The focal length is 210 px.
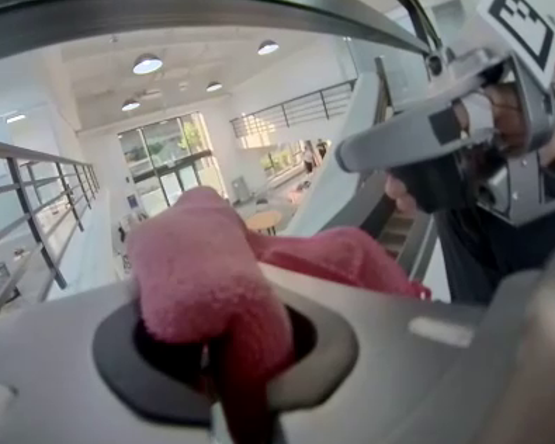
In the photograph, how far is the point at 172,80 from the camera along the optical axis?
492.0 centimetres

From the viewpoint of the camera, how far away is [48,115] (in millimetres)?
1990

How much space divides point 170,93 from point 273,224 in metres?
5.079

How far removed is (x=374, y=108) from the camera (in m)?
3.633

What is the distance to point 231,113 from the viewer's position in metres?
6.587

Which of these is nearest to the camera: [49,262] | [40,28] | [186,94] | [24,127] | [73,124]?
[40,28]

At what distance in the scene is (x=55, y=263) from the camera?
2.641 ft

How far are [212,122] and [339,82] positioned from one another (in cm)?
415.2

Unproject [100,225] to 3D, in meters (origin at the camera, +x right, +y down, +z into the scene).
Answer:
(-2.022, 0.169, 1.965)

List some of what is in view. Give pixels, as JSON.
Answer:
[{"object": "cloth", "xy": [211, 280]}]

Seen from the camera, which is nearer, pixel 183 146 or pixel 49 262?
pixel 49 262

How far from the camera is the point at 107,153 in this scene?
15.986 feet

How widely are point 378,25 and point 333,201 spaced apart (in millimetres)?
2789

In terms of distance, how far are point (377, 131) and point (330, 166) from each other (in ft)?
9.852

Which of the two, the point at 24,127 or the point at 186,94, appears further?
the point at 186,94

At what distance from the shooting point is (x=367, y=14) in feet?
0.510

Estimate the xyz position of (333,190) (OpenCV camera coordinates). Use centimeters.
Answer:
(76.2, -40.2, 292.8)

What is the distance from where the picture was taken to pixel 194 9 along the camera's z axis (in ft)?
0.180
